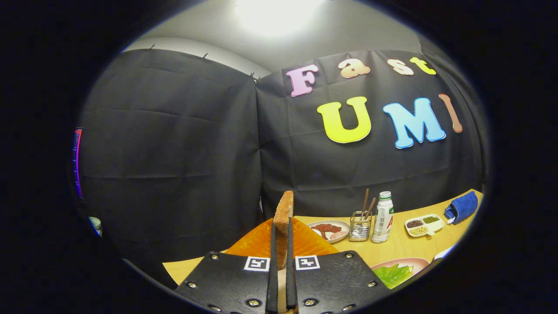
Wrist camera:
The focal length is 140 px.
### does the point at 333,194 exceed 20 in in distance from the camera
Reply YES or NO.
YES.

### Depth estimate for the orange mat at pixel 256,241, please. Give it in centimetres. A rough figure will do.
I'd estimate 9 cm.

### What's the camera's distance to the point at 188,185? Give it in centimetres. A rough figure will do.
The point at 188,185 sits about 59 cm away.

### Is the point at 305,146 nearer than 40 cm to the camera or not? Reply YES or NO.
NO.

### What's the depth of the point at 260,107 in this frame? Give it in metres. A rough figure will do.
It's 1.09 m away.

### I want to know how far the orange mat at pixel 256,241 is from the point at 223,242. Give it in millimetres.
About 796 mm, straight-line.

